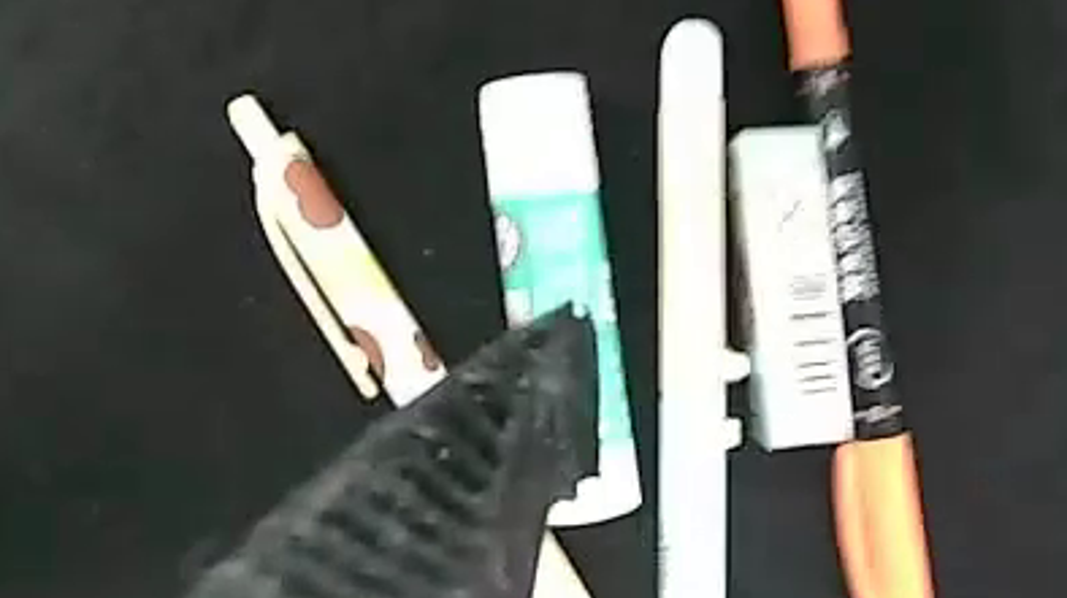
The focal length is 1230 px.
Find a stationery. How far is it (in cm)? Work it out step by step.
Pixel: (775, 296)
Endpoints: (776, 129), (803, 444)
Span in pixels = √((803 − 776)² + (444 − 129)²) = 316 px
Real span ≈ 6.1 cm
Depth = focal length × real span / span in pixels = 1230 × 6.1 / 316 = 23.7 cm
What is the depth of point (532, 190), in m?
0.225
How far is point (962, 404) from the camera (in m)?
0.252
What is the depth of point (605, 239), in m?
0.244
